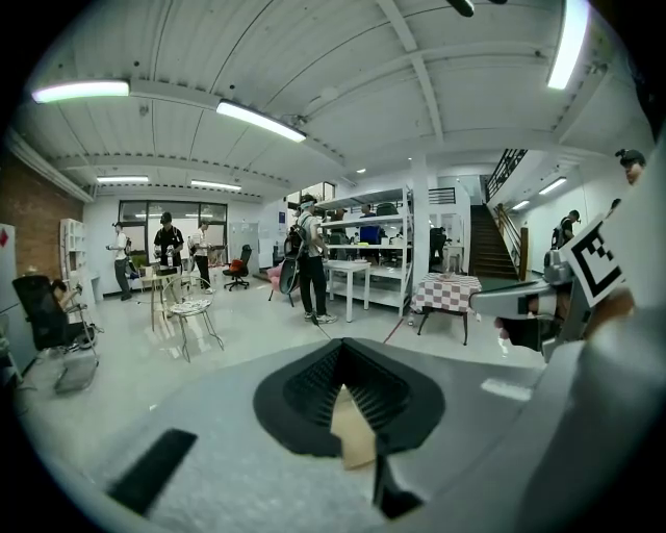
distance from camera to point 207,333: 152 centimetres
sensor-to-point 315,292 distance: 199 centimetres
point 208,204 depth estimate: 382 centimetres
point 358,167 camera distance: 287 centimetres
